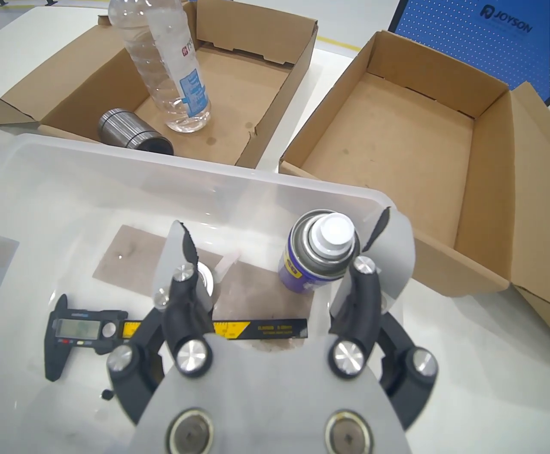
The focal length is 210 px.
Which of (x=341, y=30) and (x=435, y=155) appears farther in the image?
(x=341, y=30)

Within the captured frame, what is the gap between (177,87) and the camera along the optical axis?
0.213 meters

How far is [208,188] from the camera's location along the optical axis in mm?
157

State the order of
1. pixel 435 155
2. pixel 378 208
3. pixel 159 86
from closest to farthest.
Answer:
pixel 378 208
pixel 159 86
pixel 435 155

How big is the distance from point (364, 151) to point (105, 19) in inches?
22.59

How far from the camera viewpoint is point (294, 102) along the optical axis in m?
0.314

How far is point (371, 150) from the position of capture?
0.277 metres

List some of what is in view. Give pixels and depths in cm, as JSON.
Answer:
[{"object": "spray can", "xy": [316, 253], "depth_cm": 11.4}]

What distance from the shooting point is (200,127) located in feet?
0.888

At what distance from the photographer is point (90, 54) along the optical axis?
277 mm

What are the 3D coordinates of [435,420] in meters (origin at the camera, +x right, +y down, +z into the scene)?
(0.143, 0.179, 0.161)

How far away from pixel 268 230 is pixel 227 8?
1.177 feet

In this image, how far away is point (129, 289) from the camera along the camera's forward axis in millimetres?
191

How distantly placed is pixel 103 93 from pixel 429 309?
44.9cm

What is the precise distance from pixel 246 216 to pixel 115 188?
0.126m

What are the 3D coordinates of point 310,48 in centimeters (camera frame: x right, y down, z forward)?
(5.4, -25.0, 29.4)

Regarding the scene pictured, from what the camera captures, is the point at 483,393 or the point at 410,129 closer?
the point at 483,393

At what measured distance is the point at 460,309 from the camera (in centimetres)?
20.0
